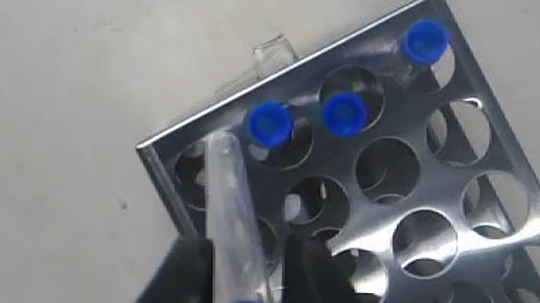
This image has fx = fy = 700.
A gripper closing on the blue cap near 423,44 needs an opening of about 0.012 m.
